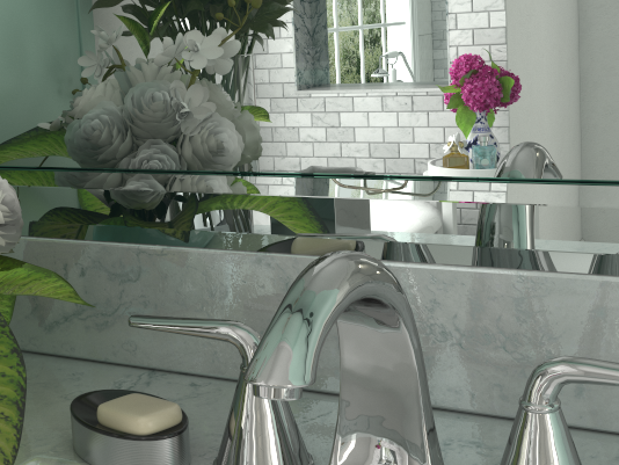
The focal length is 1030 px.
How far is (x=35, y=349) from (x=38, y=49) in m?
0.34

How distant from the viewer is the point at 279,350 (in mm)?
603

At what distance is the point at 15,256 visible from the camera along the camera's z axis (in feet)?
3.72

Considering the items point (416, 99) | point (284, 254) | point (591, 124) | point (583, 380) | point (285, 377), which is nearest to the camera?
point (285, 377)

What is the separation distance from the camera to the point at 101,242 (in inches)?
42.5

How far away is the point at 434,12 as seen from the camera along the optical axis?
90 centimetres

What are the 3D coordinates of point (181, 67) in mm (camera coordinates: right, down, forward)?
(-127, -164, 1010)

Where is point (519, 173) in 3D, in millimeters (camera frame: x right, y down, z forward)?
(178, -51, 896)

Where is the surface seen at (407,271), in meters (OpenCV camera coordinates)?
(0.09, 0.03, 0.94)

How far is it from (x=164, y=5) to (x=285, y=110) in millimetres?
168

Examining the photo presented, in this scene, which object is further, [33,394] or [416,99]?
[33,394]

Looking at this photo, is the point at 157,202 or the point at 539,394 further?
the point at 157,202

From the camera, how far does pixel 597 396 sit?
90 cm

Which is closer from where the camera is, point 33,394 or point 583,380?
point 583,380

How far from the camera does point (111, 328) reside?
1.10 m

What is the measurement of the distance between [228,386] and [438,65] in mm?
379

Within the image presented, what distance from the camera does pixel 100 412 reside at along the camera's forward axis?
0.87 metres

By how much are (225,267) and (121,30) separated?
0.26 meters

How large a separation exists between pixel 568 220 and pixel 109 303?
1.59 feet

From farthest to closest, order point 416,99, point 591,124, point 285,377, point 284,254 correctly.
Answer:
point 284,254 → point 416,99 → point 591,124 → point 285,377

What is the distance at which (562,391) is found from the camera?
91 centimetres

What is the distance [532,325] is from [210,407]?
1.00ft

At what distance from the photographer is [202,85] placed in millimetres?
1005
